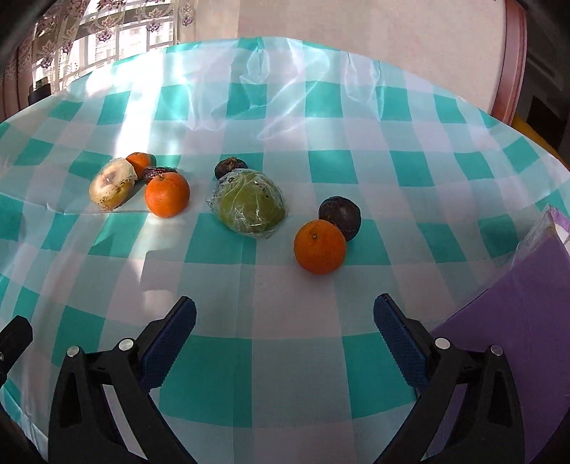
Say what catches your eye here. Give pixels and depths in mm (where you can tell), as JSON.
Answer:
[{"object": "window", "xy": [89, 43]}, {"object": "dark fruit", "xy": [340, 213], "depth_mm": 174}, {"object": "table", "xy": [295, 357], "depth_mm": 117}, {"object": "wrapped green fruit", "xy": [251, 206], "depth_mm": 168}, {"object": "purple box", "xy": [527, 306]}, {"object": "wrapped pale fruit", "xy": [112, 187], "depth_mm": 171}]

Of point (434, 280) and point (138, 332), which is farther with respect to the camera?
point (434, 280)

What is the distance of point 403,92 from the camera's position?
0.248m

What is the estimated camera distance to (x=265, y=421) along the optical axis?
88mm

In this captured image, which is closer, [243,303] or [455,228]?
[243,303]

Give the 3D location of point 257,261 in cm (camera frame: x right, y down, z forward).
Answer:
(-2.2, 1.8, 16.4)

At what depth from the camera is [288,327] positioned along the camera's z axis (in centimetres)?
13.1

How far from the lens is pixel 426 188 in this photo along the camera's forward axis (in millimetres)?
240

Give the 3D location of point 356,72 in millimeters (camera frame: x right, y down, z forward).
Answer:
(102, -240, 244)

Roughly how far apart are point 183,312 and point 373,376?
0.116 m

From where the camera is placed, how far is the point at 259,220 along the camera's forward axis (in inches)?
6.71

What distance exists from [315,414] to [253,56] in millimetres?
373

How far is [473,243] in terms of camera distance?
0.648 feet

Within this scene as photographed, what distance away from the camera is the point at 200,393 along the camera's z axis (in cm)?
9.5

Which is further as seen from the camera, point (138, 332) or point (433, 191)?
point (433, 191)

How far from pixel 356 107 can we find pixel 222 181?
225mm

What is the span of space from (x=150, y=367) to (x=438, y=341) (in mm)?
106

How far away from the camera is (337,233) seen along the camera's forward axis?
0.484 ft
